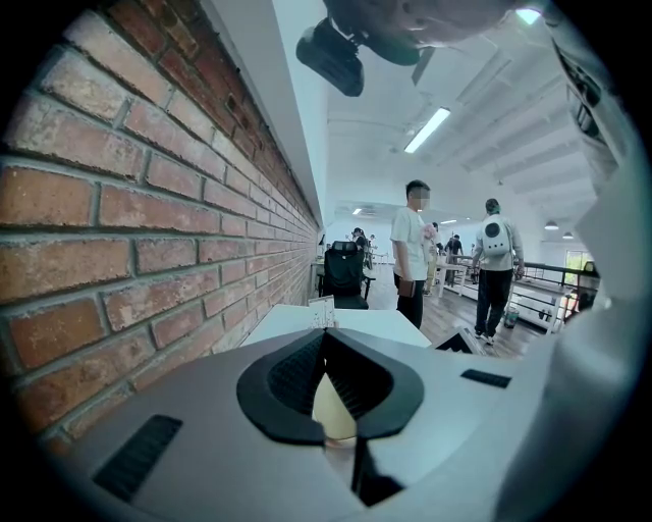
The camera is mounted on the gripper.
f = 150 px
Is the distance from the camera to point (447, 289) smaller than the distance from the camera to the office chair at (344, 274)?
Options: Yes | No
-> No
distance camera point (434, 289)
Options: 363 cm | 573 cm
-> 363 cm
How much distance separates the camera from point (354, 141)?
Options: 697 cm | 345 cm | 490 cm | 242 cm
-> 242 cm
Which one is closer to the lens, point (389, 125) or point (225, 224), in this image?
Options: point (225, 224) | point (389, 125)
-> point (225, 224)
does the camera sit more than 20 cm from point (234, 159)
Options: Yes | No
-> Yes
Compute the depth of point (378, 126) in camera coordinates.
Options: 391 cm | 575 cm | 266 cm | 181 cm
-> 181 cm
